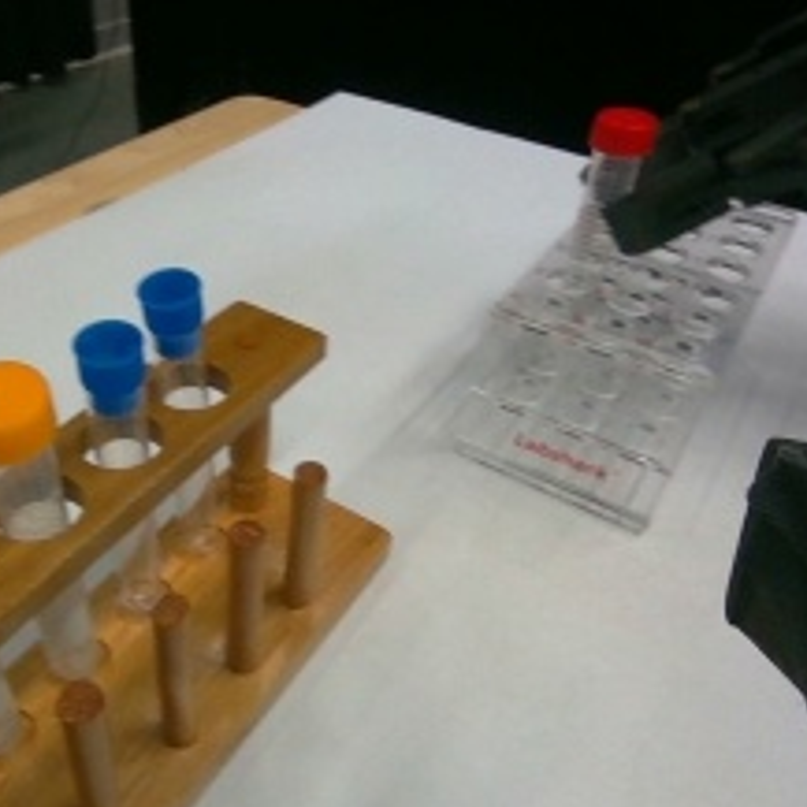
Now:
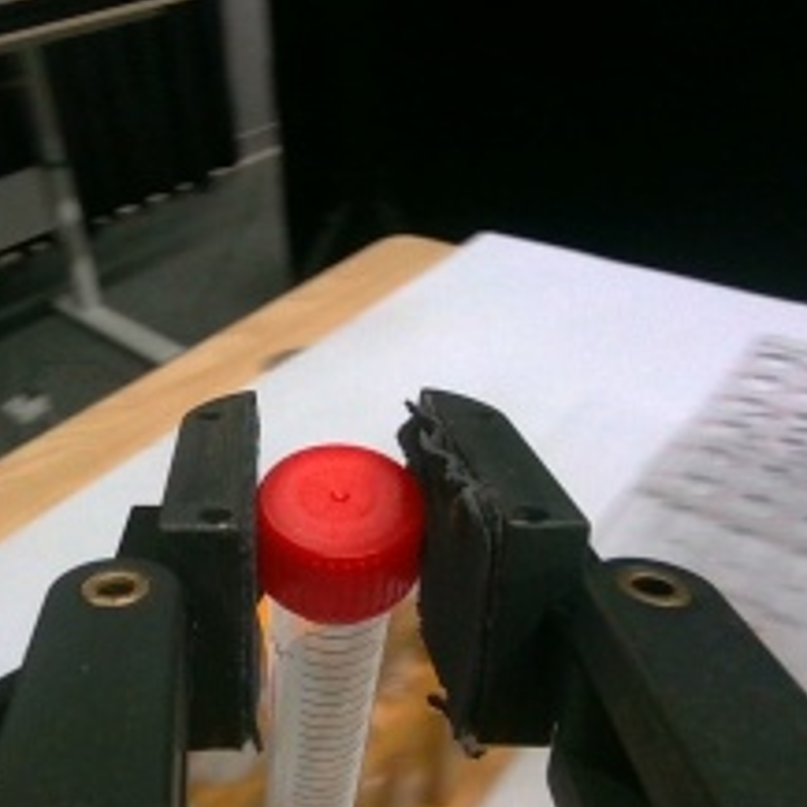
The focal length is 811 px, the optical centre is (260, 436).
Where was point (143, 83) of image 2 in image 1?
out of view
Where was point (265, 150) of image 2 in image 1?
[122, 47]
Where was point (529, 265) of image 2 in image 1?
[385, 124]
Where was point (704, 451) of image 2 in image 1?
[562, 274]
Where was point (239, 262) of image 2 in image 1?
hidden
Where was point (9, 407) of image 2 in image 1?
out of view
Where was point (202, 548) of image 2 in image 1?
on the gripper
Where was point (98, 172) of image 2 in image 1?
out of view
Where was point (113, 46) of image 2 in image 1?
out of view
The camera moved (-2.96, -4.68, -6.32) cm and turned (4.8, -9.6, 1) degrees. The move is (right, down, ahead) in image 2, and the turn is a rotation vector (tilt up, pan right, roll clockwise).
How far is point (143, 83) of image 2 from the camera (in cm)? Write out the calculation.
In image 1: out of view, so can't triangulate
Depth by eye ≈ 237.6 cm
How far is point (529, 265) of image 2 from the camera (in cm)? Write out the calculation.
In image 1: (385, 124)
Lens distortion: small
Corrected for the turn = (385, 124) rotated by (-4.8, 9.6, -1) degrees = (518, 186)
Parallax in y = 186 − 265 = -79 px
Pixels from centre = 186 − 436 = -250 px
Depth = (focal length × move down − pixels from centre × move ahead) / parallax = (811 × (-4.68) − (-250) × (-6.32)) / (-79) = (-3795.48 − 1580) / (-79) = -5375.48 / (-79) = 68.0 cm
